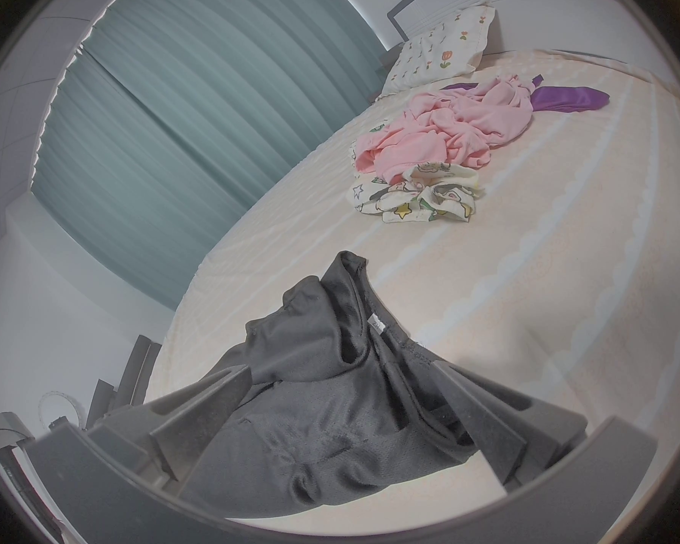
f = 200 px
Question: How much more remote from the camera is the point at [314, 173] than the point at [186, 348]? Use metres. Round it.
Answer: 0.19

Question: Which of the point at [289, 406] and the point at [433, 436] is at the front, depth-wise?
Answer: point at [433, 436]

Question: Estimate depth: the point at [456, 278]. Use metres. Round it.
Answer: 0.15

